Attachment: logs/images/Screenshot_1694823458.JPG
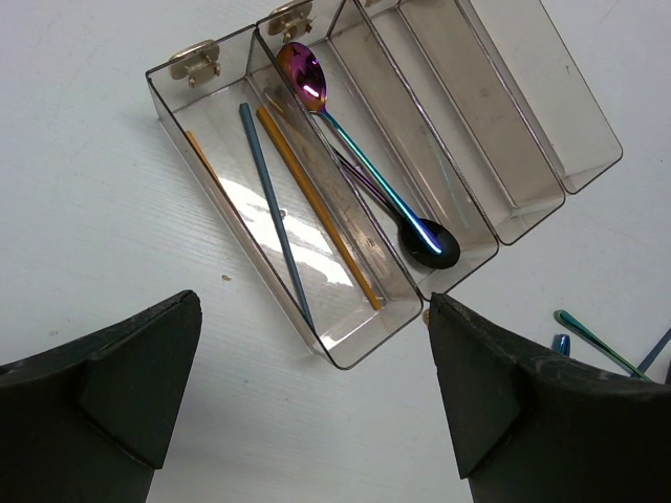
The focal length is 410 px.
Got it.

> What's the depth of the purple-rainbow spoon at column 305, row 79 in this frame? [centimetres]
Approximately 32.0cm.
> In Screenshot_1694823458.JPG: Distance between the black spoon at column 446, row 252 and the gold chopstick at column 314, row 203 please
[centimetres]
About 12.0cm, straight-line.
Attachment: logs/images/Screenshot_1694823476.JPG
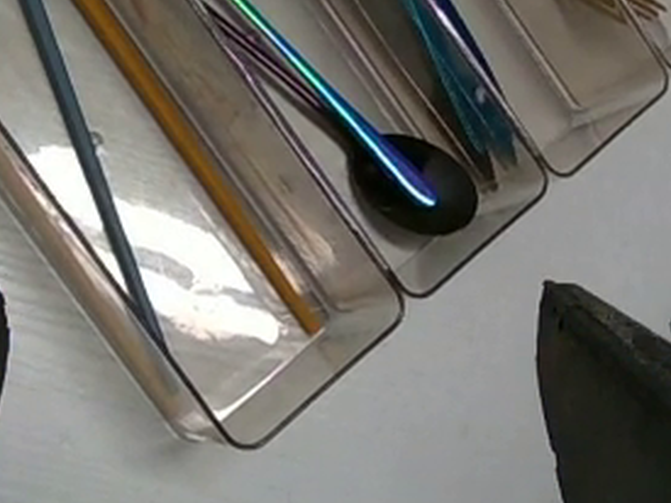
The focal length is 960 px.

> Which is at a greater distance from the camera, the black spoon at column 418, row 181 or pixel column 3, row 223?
The black spoon at column 418, row 181 is further away.
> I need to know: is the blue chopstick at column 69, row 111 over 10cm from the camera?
Yes
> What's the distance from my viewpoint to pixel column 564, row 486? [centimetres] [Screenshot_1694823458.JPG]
Close to 6.8cm.
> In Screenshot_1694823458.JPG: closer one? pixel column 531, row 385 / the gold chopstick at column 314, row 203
Pixel column 531, row 385, I think.
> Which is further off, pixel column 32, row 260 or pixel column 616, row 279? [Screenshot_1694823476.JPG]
Pixel column 616, row 279 sits farther back.
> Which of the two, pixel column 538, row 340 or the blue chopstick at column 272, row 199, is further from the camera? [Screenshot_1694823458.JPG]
I'd go with pixel column 538, row 340.
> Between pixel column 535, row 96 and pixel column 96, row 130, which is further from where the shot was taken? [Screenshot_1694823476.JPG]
Pixel column 535, row 96 is more distant.
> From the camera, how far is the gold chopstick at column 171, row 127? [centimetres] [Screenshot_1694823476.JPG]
It's roughly 36.2cm from the lens.
